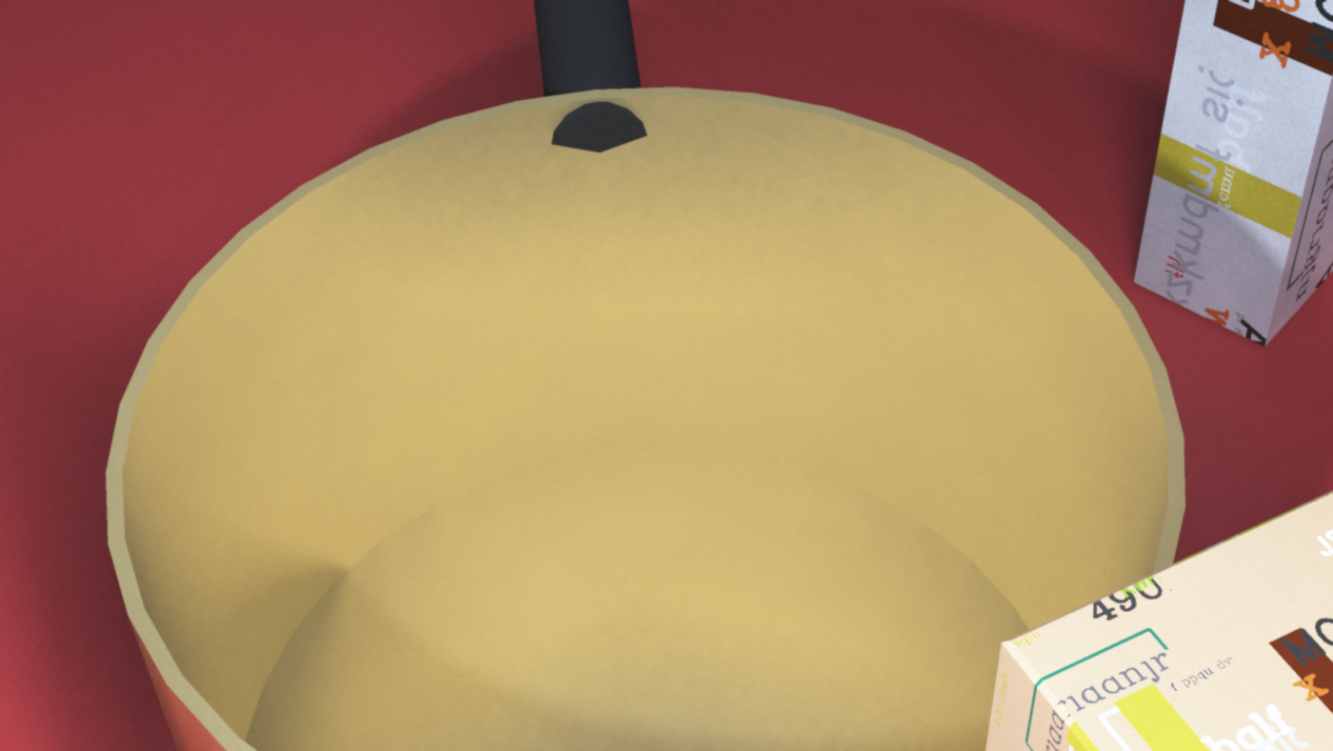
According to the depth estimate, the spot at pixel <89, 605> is 52.6 centimetres from the camera.
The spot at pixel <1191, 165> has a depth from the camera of 55.8 centimetres.
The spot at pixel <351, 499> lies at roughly 51.6 centimetres from the camera.
